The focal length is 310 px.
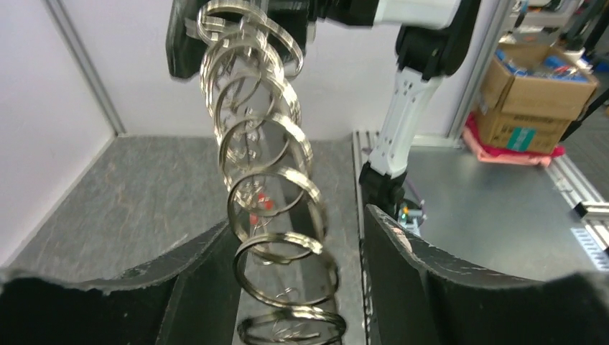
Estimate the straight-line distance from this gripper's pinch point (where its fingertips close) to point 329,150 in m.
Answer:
0.74

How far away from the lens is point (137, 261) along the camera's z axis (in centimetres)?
62.2

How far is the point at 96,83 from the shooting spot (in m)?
0.85

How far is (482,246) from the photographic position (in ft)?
2.12

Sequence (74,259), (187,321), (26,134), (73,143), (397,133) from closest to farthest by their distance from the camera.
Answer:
(187,321) < (397,133) < (74,259) < (26,134) < (73,143)

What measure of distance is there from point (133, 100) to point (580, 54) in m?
1.55

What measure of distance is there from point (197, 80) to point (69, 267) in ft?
1.73

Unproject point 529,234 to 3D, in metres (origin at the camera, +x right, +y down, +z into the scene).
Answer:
(0.479, 0.133, 0.668)

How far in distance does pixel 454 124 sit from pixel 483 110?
85mm

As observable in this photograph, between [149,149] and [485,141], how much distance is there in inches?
36.62

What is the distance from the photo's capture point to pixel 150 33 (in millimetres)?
761

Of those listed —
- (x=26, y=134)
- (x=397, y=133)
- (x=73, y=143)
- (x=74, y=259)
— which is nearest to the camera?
(x=397, y=133)

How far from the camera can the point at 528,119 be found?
0.75m

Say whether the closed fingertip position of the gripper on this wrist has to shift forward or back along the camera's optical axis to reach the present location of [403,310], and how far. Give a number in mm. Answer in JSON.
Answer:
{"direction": "back", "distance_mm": 63}

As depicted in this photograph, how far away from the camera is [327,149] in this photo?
2.896 feet

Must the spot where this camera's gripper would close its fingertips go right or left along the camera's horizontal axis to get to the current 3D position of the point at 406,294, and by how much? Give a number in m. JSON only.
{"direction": "right", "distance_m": 0.028}

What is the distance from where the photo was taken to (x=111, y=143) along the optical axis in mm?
904

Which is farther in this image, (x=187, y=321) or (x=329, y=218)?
(x=329, y=218)

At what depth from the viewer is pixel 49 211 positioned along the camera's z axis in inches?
28.18

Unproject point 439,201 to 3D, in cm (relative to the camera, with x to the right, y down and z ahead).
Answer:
(30.9, 6.7, 73.8)

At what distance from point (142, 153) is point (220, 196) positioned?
0.30m

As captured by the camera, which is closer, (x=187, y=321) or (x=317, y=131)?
(x=187, y=321)

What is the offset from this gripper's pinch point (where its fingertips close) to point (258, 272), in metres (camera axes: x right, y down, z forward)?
(-0.098, 0.173, 0.453)

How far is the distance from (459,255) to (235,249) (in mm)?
626

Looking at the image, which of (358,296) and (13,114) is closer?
(358,296)

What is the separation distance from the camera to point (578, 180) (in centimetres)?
78.5

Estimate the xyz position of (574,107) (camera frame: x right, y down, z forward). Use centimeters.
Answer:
(61.2, -15.2, 70.7)
